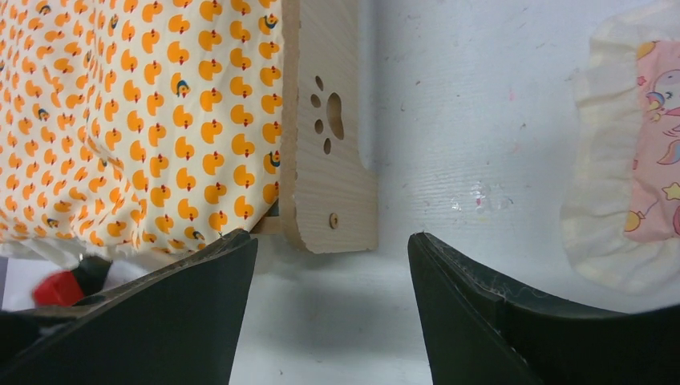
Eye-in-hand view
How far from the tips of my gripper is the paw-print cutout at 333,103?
15.0 centimetres

